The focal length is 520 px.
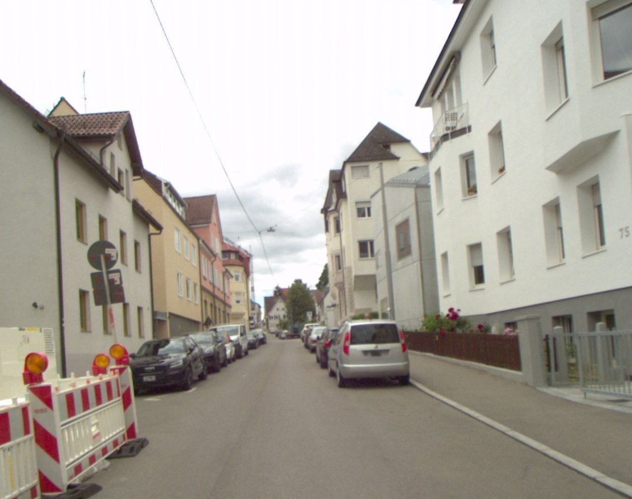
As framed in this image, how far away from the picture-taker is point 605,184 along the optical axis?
11.1 m

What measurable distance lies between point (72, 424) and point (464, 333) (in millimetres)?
14101

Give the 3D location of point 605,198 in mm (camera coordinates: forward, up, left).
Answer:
(11034, 938, -5789)

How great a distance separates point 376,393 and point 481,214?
878cm

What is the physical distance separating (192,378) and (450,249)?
10.2m

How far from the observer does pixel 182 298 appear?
31.1 metres

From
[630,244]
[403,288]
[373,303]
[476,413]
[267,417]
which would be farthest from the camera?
[373,303]

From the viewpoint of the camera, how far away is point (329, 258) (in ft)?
183

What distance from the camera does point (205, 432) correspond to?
7998 mm

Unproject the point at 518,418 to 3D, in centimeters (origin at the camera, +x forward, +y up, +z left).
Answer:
(786, -263, -312)

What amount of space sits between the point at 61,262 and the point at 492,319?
44.3ft

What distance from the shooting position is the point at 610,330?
11.5 meters

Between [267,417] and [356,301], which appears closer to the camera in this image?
[267,417]

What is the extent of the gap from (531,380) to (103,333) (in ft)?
44.7

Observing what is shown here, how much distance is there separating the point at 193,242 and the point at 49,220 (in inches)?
866

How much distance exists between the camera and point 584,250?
11851 mm

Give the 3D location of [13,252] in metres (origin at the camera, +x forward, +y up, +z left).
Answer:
(14.15, -0.09, 8.48)

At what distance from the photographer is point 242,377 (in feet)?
54.7

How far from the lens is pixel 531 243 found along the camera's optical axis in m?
14.3

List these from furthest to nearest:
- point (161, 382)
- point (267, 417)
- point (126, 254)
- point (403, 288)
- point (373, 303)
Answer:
point (373, 303), point (403, 288), point (126, 254), point (161, 382), point (267, 417)

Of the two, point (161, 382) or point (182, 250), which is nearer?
point (161, 382)

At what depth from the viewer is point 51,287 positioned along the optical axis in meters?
14.0
